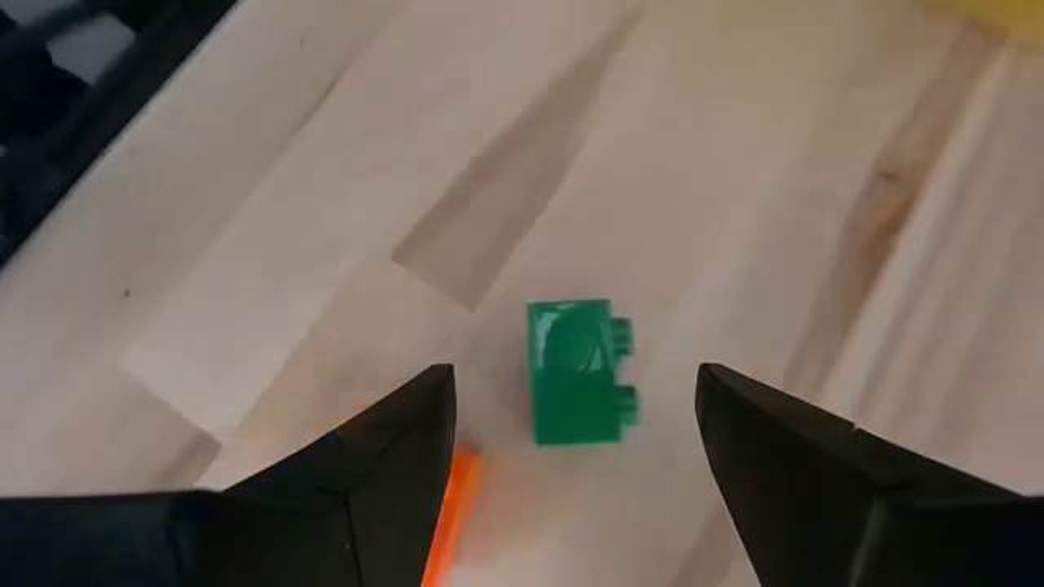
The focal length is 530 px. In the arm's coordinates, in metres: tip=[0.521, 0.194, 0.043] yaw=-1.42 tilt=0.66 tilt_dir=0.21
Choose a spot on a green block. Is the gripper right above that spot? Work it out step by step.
Green block: at (581, 374)
Going straight down, the gripper lands at: (581, 392)
Offset right in the picture: about 0.000 m
Offset up in the picture: about 0.004 m
Picture right, in the arm's axes = (cos(yaw), sin(yaw)) = (cos(-1.42), sin(-1.42)) = (0.150, -0.989)
Picture up, in the arm's axes = (-sin(yaw), cos(yaw)) = (0.989, 0.150)
Move = offset right * picture right + offset up * picture up = 0.000 * (0.150, -0.989) + 0.004 * (0.989, 0.150) = (0.004, 0.001) m
Goal = tip + move = (0.521, 0.194) + (0.004, 0.001) = (0.525, 0.195) m
Distance to move = sqrt(0.004^2 + 0.001^2) = 0.004 m
Lined up (within 0.02 m)? 0.004 < 0.02, so yes
